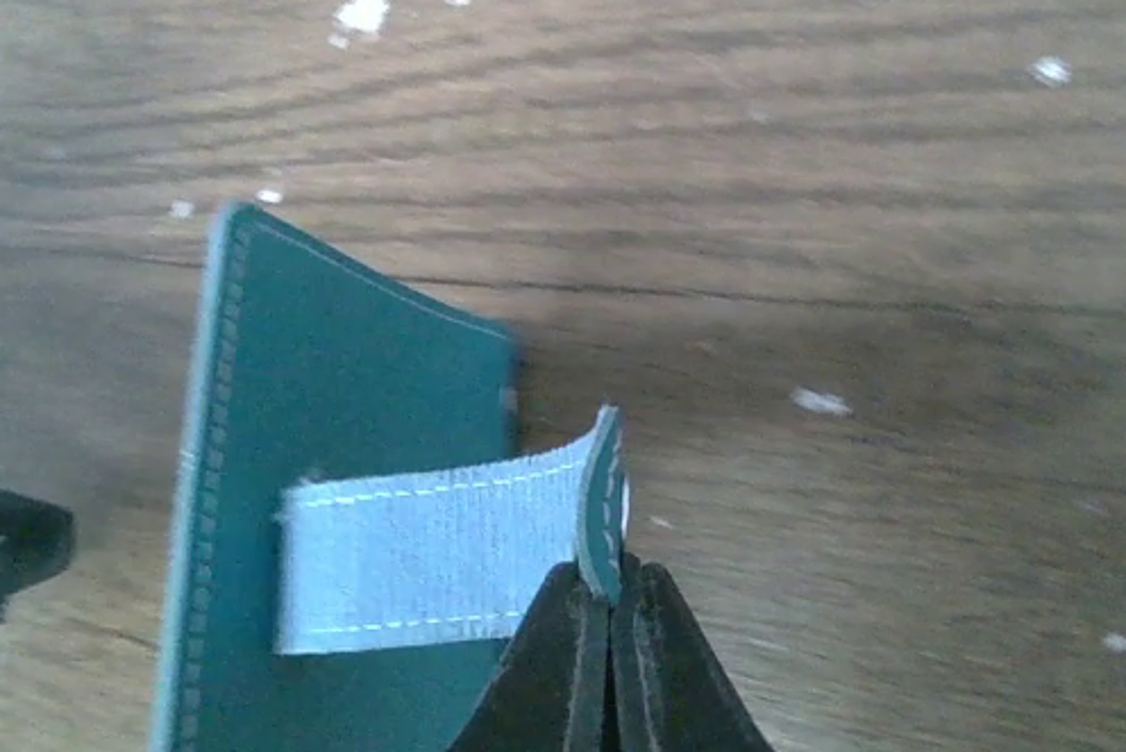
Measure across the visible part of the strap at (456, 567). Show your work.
True span ≈ 2.1 cm
Edge pixels: (433, 473), (474, 639)
Span in pixels = √((474 − 433)² + (639 − 473)²) = 171 px
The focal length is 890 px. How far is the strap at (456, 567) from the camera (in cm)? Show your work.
Depth = focal length × true span ÷ span in pixels = 890 × 2.1 ÷ 171 = 10.9 cm
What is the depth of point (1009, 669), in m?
0.146
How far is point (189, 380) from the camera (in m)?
0.236
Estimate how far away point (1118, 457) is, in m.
0.148
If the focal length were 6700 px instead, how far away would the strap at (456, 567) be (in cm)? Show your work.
Depth = focal length × true span ÷ span in pixels = 6700 × 2.1 ÷ 171 = 82.3 cm
